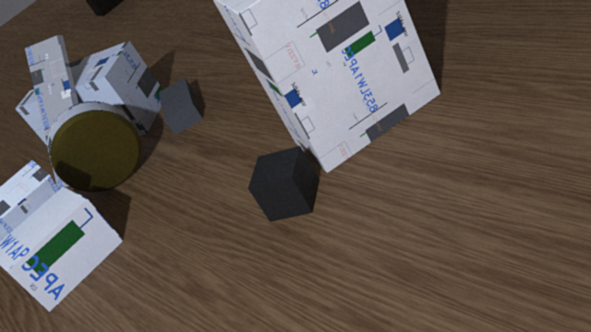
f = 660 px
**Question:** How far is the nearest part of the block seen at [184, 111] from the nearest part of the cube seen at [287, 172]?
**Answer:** 19cm

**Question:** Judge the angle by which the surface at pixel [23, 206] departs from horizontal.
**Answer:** 57 deg

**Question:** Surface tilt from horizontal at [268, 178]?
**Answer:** 1 deg

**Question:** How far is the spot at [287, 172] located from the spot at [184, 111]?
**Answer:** 23cm

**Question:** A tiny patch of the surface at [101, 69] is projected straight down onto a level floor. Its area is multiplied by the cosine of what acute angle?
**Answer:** 0 deg

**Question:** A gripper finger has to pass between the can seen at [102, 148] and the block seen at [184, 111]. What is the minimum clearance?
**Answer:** 3cm

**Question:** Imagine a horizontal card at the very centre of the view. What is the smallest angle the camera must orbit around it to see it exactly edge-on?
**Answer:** 33 deg

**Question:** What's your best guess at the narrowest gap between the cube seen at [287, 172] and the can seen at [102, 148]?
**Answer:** 18cm

